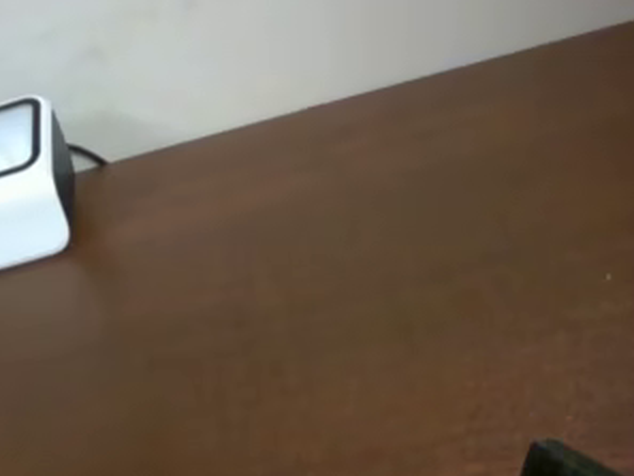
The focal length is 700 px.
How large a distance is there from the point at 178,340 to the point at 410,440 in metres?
0.143

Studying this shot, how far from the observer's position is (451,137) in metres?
0.526

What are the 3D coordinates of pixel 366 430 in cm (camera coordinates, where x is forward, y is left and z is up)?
(31.4, -2.0, -8.3)

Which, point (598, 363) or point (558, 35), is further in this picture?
point (558, 35)

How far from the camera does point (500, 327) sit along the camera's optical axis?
355mm

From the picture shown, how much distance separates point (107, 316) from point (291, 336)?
0.121m

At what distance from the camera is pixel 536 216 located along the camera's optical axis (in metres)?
0.426

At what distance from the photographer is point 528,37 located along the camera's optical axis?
62.5cm

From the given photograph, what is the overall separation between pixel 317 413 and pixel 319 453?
0.023m

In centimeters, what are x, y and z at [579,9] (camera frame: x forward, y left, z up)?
(62.1, -21.3, 19.1)

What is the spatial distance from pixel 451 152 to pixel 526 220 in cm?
10.0

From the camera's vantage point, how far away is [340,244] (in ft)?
1.437

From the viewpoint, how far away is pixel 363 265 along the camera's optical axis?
414 millimetres

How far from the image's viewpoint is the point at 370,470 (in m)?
0.296

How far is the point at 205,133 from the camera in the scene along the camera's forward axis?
24.29 inches

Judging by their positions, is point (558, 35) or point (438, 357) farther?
point (558, 35)

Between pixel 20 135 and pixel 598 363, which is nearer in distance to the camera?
pixel 598 363

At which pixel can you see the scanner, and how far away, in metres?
[7, 184], 0.463 metres
